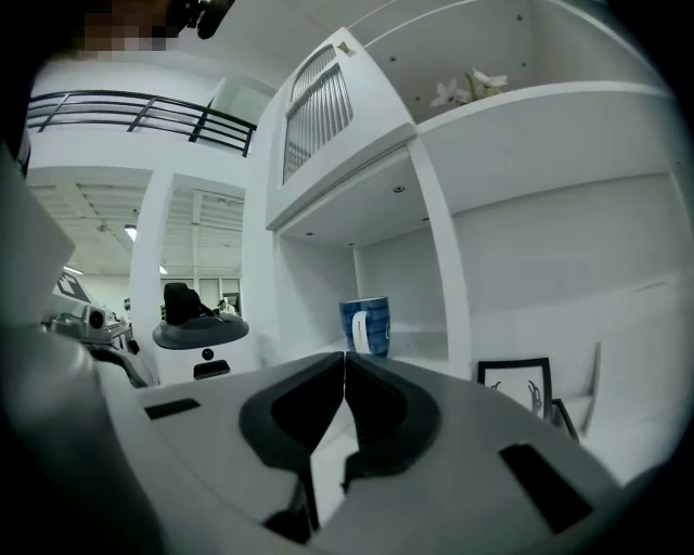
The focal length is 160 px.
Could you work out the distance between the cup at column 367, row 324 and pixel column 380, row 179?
Approximately 18.4 cm.

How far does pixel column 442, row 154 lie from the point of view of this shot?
Its depth is about 14.1 cm.

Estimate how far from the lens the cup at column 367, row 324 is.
I'd estimate 21.5 cm.

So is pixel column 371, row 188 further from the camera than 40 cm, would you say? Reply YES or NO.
NO

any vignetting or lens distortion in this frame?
Yes, the corners are dark and straight edges bow like a fisheye view.

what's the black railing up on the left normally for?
stopping people falling off the upper level

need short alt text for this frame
Gripper facing a blue mug on a white shelf

